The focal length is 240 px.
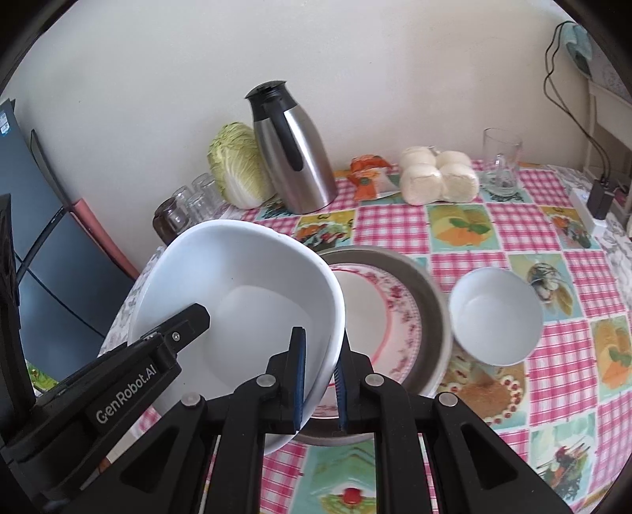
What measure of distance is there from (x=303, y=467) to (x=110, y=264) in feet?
5.08

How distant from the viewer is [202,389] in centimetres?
13.2

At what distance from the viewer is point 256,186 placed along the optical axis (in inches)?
20.27

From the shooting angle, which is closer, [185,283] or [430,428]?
[430,428]

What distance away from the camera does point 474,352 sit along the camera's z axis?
0.20 metres

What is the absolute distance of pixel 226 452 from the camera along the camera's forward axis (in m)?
0.04

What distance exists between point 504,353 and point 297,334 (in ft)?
0.72

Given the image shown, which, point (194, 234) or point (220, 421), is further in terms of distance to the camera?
point (194, 234)

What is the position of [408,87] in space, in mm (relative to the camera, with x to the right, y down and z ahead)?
(208, -412, 394)

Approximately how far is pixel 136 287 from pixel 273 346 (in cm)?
64.0

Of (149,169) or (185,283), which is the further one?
(149,169)

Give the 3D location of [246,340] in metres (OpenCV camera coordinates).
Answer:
(-0.047, 0.046, 0.156)

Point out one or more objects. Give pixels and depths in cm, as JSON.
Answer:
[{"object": "flowered plate", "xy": [399, 308], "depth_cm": 24.3}, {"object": "metal tray", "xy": [431, 316], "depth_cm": 21.4}, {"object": "big white bowl", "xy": [237, 301], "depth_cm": 16.3}, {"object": "small white bowl", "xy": [496, 316], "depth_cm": 21.3}]

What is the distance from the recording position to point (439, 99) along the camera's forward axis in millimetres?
392

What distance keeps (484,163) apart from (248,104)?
56.8cm

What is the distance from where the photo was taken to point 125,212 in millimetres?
932

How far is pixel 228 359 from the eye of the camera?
152 millimetres

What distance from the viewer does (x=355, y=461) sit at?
190 millimetres
